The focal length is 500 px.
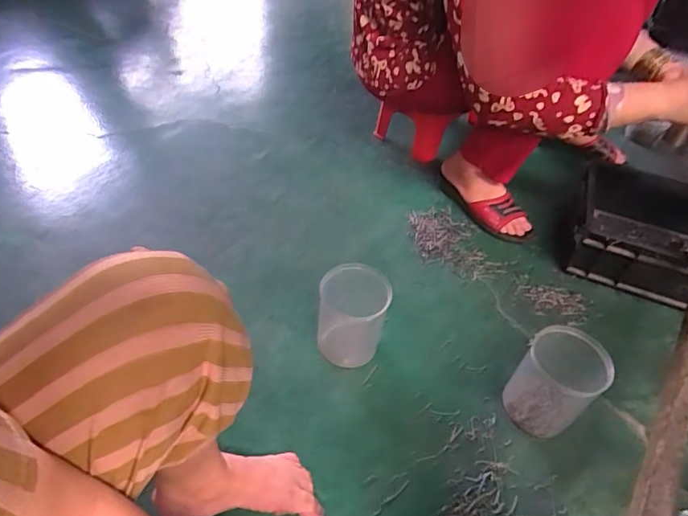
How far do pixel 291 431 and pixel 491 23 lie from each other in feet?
2.92

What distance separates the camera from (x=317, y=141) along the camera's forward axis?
123.1cm

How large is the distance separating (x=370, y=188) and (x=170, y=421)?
85.1 cm

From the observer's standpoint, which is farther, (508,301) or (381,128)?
(381,128)

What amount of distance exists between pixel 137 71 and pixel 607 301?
4.341ft

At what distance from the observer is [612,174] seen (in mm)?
1063

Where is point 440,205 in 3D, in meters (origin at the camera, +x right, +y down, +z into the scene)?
(0.205, -0.112, 1.070)

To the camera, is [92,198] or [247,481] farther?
[92,198]

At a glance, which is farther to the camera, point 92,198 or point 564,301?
point 92,198

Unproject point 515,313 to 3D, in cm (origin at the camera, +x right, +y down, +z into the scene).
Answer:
(29.7, 9.6, 88.4)

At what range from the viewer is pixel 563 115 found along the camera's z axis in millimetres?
754

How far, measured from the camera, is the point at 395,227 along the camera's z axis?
39.60 inches

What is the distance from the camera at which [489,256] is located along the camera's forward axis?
0.98 meters

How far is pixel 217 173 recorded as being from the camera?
1.11 metres

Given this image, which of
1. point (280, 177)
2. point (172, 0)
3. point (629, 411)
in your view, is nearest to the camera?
point (629, 411)

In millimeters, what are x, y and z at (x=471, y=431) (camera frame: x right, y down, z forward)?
(183, 250, 734)

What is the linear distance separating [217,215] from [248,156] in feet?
0.68

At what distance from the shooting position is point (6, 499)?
0.756ft

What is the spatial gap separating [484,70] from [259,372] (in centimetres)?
89.7

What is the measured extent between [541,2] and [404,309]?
2.157 feet

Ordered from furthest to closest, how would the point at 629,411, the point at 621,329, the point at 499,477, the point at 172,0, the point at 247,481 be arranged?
the point at 172,0, the point at 621,329, the point at 629,411, the point at 499,477, the point at 247,481

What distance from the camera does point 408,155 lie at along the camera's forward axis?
1269 millimetres

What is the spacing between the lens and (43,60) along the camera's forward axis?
52.95 inches
